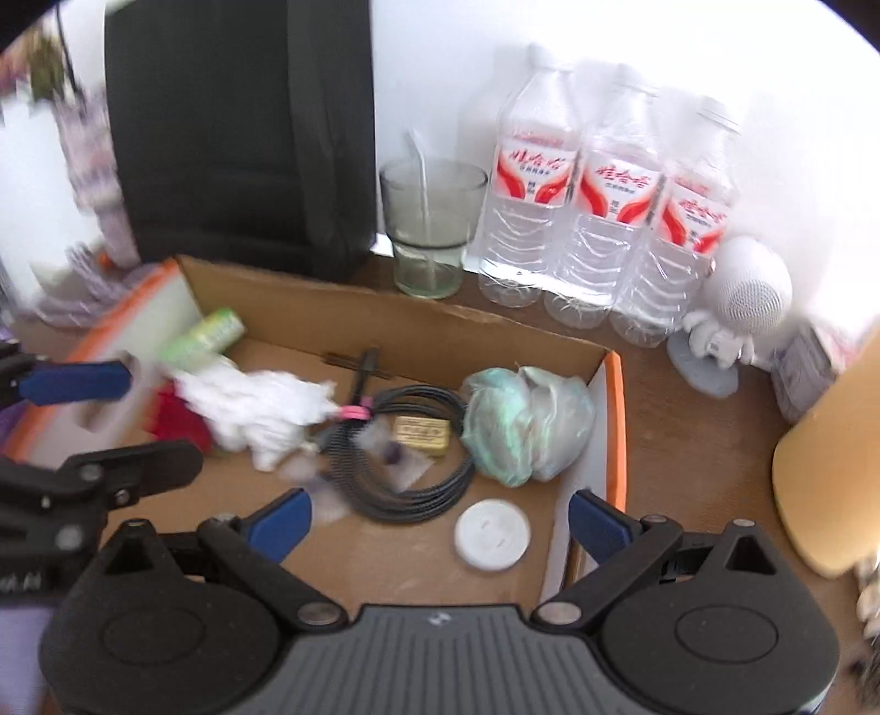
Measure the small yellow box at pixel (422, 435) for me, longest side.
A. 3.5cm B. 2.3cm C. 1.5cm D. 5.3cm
A. 3.5cm

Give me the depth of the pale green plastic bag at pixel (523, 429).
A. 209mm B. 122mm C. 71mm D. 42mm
A. 209mm

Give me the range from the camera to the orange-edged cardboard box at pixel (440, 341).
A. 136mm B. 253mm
B. 253mm

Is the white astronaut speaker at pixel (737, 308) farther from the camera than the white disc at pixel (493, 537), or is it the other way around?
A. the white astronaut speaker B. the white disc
A. the white astronaut speaker

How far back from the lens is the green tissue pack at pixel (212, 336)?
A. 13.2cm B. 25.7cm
B. 25.7cm

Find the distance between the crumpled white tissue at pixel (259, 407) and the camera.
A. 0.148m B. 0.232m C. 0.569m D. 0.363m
B. 0.232m

